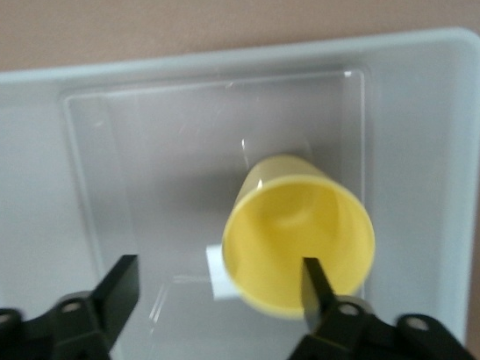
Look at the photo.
Please say if the cup @ (x=297, y=233) is on the left or right of the tool.
right
How far does the cup @ (x=297, y=233) lie from the point of view of this shot? Measure in cm. A rough figure will do.
24
